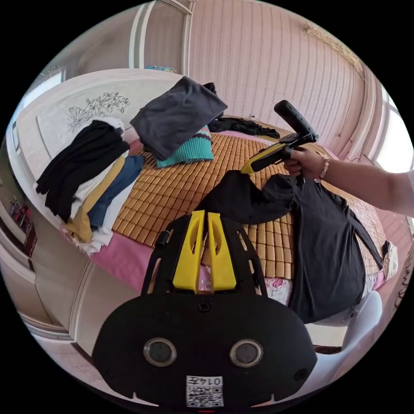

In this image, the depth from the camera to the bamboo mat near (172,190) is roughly 380 mm.
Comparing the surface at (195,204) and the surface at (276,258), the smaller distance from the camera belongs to the surface at (276,258).
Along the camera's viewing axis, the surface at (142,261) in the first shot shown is 244 mm out.
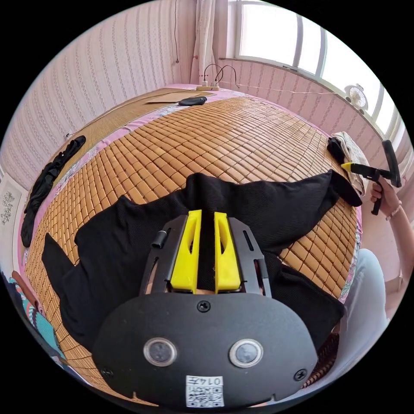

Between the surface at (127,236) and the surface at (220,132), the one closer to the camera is the surface at (127,236).
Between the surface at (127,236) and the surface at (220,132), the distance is 372 mm.
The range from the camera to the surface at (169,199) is 200 mm.
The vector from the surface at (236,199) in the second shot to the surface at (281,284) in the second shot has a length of 153 mm.
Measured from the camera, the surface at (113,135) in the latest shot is 373 mm away.
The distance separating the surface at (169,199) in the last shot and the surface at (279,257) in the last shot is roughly 206 mm.
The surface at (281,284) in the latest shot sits 141 mm from the camera.
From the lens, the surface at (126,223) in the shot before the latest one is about 290 mm away.
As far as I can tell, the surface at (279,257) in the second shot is 169 mm from the camera.
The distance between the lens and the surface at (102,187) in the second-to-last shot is 261 mm.
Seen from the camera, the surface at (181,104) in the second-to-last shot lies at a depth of 343 mm.
